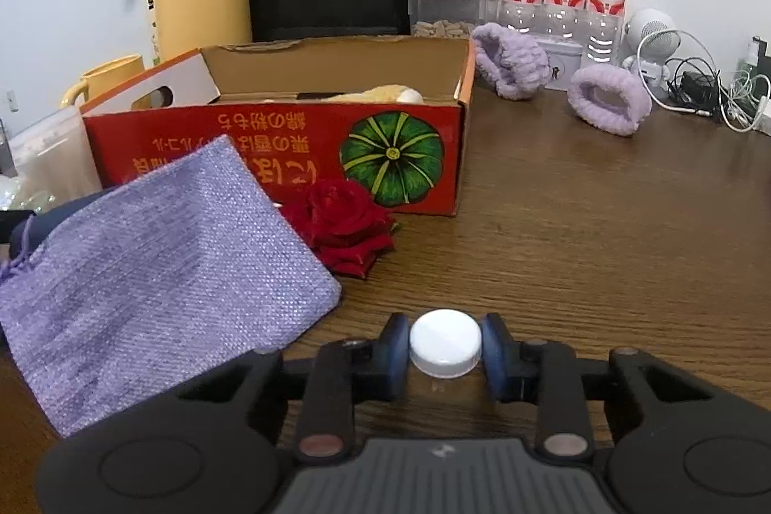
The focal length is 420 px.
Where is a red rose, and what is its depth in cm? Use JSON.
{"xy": [344, 218], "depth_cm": 19.7}
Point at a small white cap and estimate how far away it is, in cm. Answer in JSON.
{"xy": [445, 337], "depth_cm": 12.0}
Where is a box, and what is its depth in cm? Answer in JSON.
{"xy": [265, 139], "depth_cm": 22.5}
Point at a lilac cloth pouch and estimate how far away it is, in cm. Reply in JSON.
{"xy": [152, 261], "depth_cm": 13.9}
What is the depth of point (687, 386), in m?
0.071
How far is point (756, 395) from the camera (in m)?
0.142
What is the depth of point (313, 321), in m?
0.173
